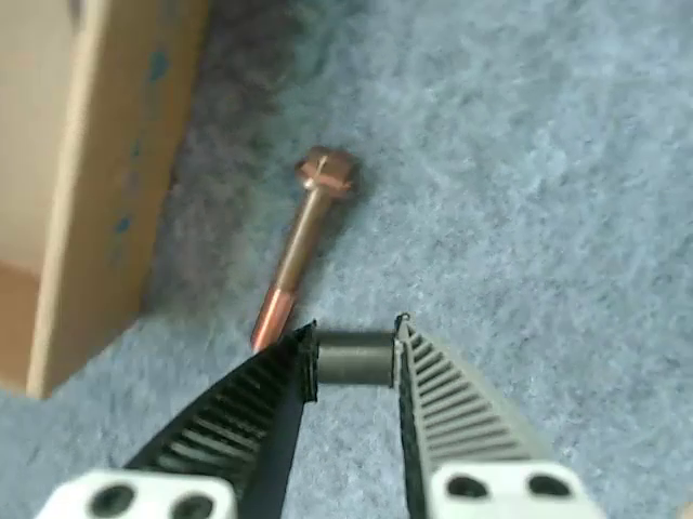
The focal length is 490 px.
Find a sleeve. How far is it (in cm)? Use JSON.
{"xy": [354, 362], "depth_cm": 11.5}
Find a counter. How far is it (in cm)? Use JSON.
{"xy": [541, 162], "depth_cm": 14.5}
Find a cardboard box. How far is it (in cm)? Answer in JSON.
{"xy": [99, 162], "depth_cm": 12.0}
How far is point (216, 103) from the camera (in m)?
0.15
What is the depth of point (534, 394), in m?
0.17
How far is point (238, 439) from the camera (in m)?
0.09
